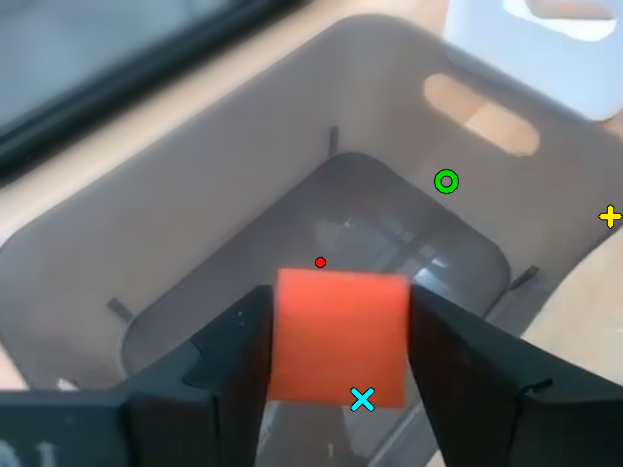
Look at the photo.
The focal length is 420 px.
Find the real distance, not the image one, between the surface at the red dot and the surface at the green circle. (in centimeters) 7.9 centimetres
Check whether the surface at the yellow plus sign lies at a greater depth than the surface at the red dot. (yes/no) No
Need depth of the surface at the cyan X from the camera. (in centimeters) 9.4 centimetres
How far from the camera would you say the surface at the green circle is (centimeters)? 22.1 centimetres
